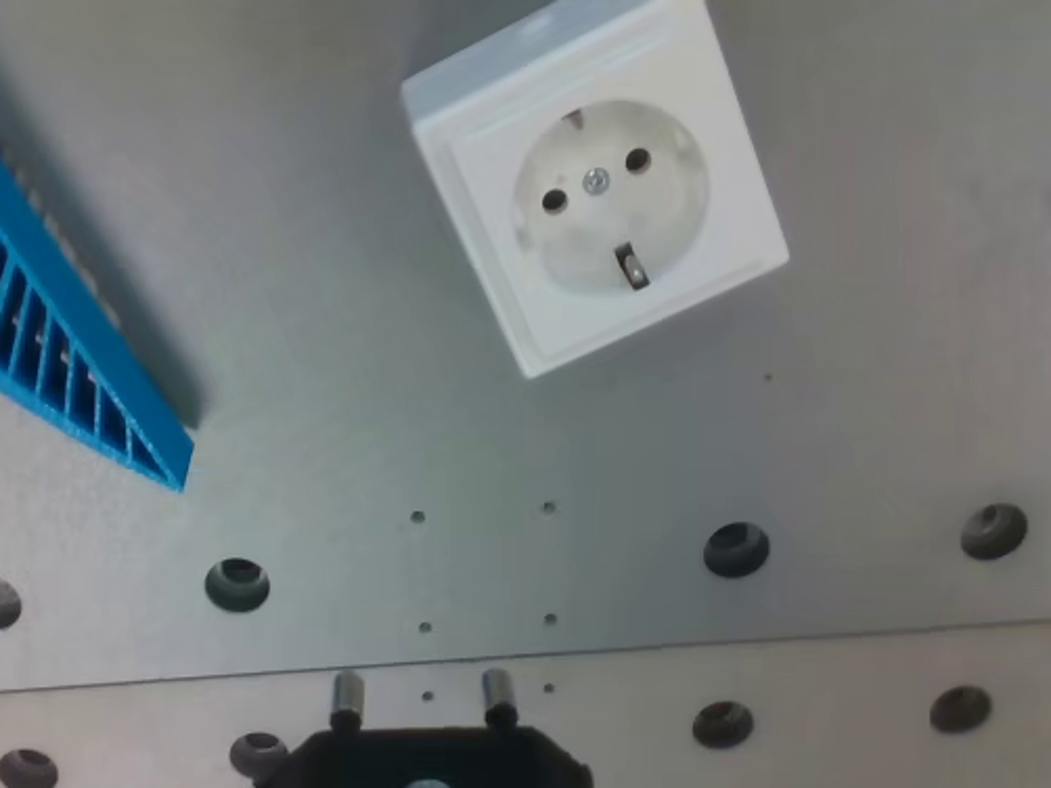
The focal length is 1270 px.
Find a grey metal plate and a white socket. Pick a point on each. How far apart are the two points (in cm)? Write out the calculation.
Grey metal plate: pixel (218, 151), depth: about 30.2 cm
White socket: pixel (587, 145), depth: about 26.8 cm
Offset in the image plane: about 8.2 cm
Depth offset = 30.2 - 26.8 = 3.4 cm
Total distance = sqrt(offset in the image plane^2 + depth offset^2) = sqrt(8.2^2 + 3.4^2) = 8.9 cm
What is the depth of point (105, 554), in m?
0.352
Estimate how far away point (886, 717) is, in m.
0.386
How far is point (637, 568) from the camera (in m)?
0.359
